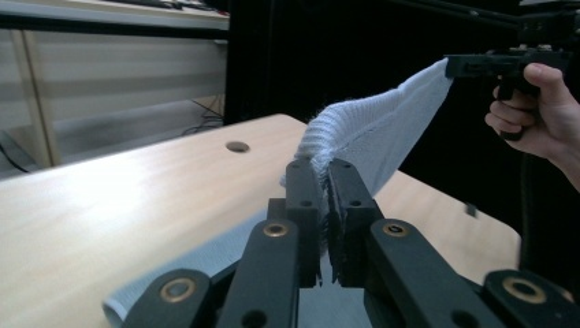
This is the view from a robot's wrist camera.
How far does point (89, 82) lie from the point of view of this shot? 1.348 m from the camera.
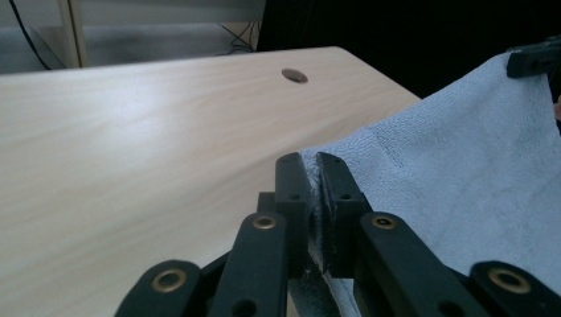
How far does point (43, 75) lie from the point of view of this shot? 0.319 m from the camera.
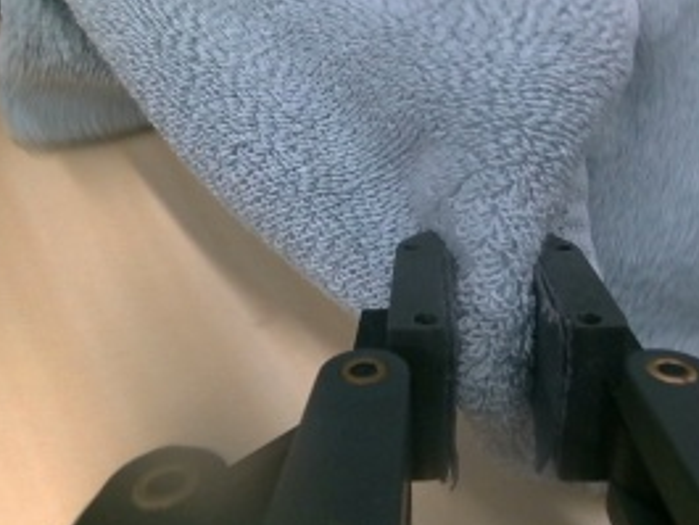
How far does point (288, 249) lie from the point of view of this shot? 0.115 m from the camera.
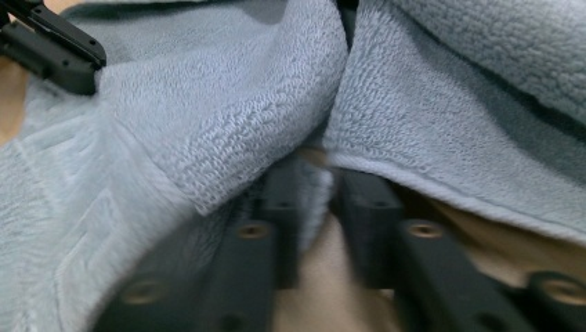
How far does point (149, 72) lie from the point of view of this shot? 0.135 m from the camera.
